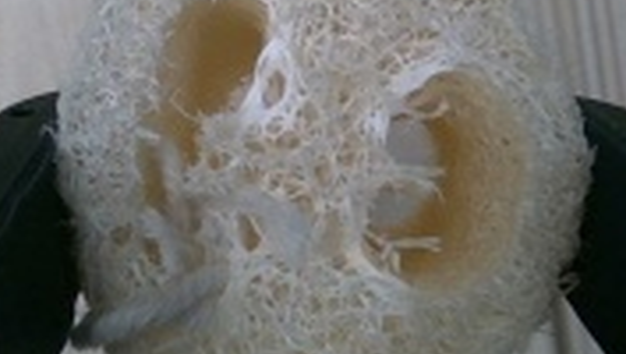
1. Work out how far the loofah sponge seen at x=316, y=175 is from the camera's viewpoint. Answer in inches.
Approx. 2.8 inches
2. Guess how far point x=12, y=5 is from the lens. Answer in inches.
Approx. 8.3 inches
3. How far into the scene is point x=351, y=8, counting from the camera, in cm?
Approx. 7.3 centimeters
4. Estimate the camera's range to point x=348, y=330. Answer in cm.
Approx. 7.1 centimeters
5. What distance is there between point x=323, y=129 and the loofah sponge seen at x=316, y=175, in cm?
Approx. 0.4 centimeters
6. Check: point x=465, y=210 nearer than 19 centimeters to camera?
Yes
